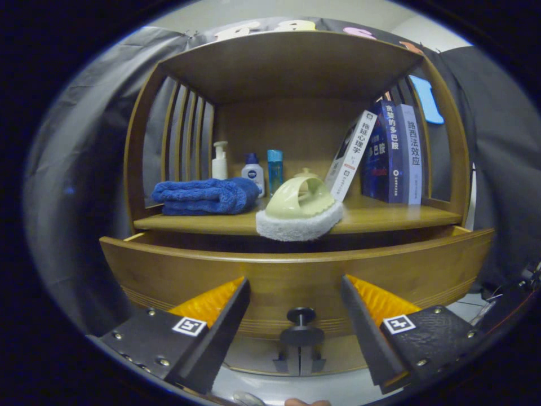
Is the pale green scrub brush at column 300, row 211 at less than 10 cm from the camera?
no

I want the one farther from the camera, the teal bottle at column 274, row 170 or the point at column 373, row 293.
My answer is the teal bottle at column 274, row 170.

So how far away from us is the folded blue towel at column 206, row 196 in this picture, in cm?
The camera is 27.4 cm from the folded blue towel at column 206, row 196.

The blue cap at column 252, row 159 to the countertop at column 395, row 217, how far, in cm?
It's about 38.4 cm.

Camera-to-white pump bottle at column 220, row 160 range, in cm?
About 49.0 cm.

